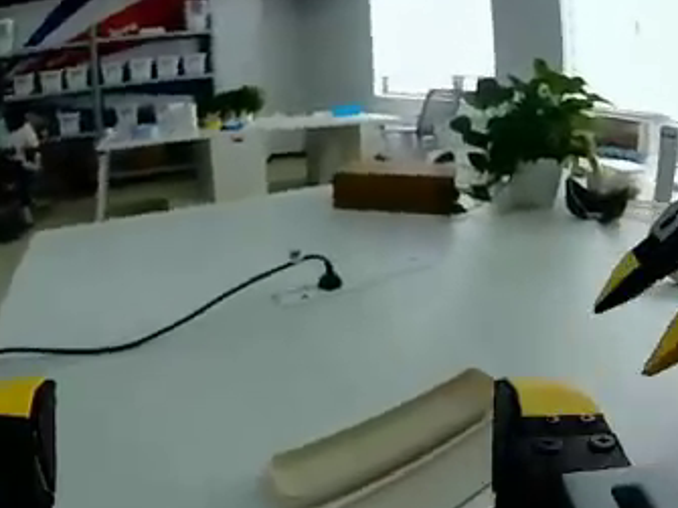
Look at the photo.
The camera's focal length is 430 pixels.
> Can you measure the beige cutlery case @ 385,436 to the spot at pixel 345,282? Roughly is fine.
35 centimeters
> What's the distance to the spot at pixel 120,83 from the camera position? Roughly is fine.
475 centimeters
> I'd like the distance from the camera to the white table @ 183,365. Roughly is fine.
48 centimeters
